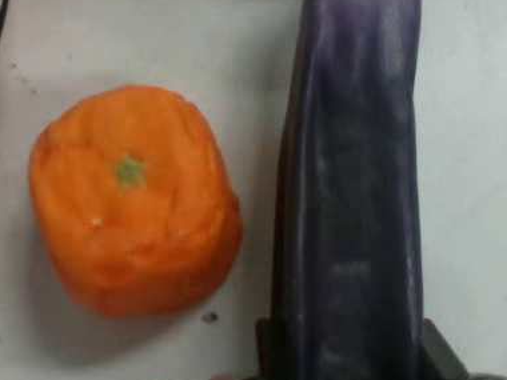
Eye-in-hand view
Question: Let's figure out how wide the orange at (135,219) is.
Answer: 0.049 metres

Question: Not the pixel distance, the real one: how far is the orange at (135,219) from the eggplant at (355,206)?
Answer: 0.054 metres

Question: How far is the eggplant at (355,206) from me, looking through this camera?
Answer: 0.177 metres

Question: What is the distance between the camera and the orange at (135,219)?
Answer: 0.197 metres

